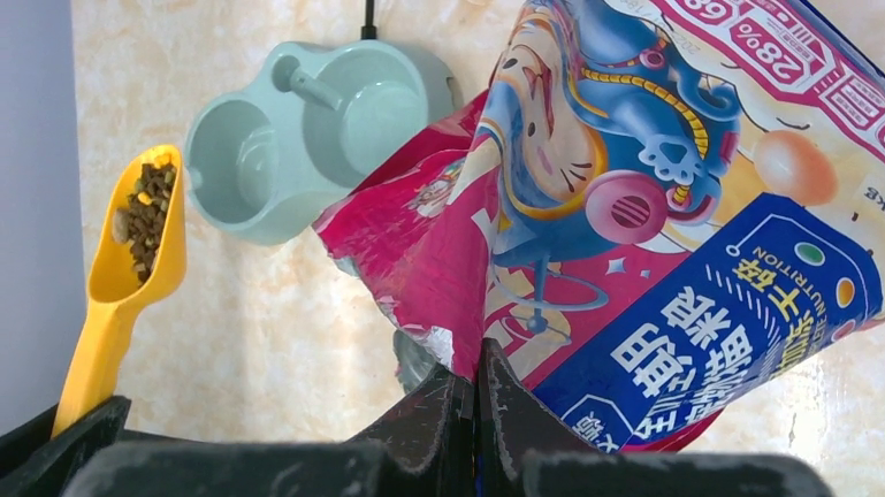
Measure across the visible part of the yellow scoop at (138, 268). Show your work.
Real span: about 18.3 cm
Endpoints: (103, 401), (171, 145)
Span in the image = sqrt((171 - 103)^2 + (401 - 145)^2) = 265 px
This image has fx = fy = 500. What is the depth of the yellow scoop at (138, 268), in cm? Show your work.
Depth = focal length * real span / span in the image = 500 * 18.3 / 265 = 34.5 cm
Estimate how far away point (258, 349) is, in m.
0.555
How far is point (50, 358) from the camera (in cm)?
66.9
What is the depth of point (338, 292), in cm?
51.3
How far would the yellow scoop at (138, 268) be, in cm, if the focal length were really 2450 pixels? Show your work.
Depth = focal length * real span / span in the image = 2450 * 18.3 / 265 = 169.2 cm
